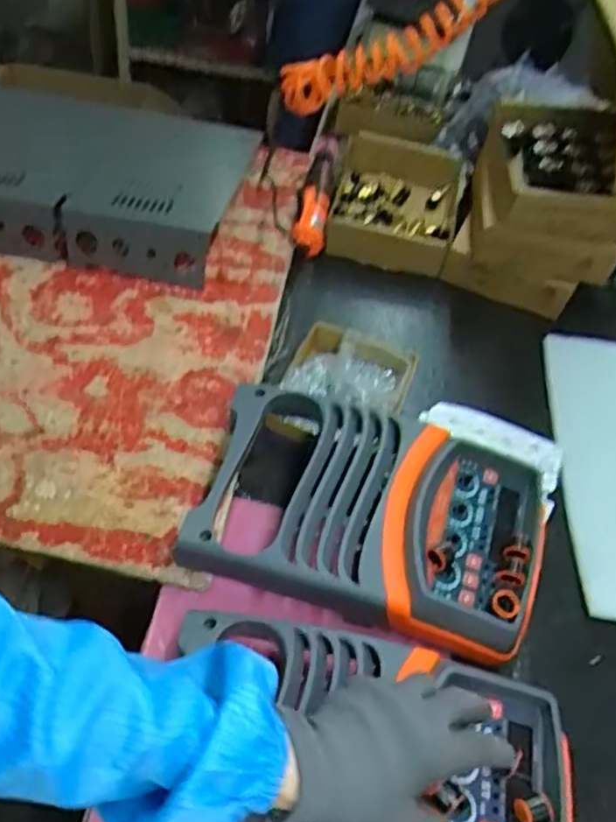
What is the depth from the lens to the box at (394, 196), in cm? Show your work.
Edge pixels: (409, 140), (381, 270)
True span across the line of sight ≈ 20.2 cm
Span in the image = √((409 - 381)² + (270 - 140)²) = 133 px
Focal length ≈ 670 px
Depth = focal length × true span / span in the image = 670 × 20.2 / 133 = 101.8 cm
